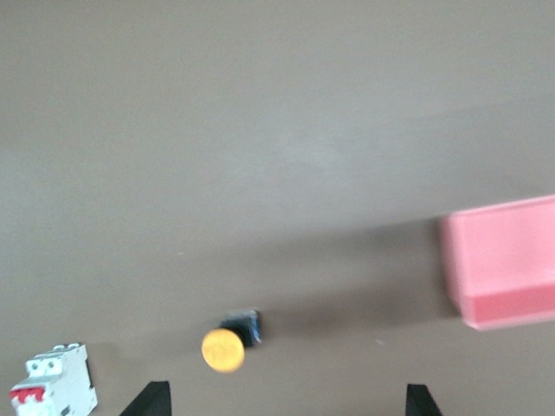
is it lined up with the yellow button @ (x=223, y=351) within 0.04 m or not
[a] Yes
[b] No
b
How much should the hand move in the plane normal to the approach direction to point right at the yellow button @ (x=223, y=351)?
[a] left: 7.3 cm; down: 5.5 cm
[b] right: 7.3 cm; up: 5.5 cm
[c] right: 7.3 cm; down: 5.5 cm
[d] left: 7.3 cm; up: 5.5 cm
a
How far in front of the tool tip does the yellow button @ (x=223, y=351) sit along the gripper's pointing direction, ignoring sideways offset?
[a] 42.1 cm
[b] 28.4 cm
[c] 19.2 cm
c
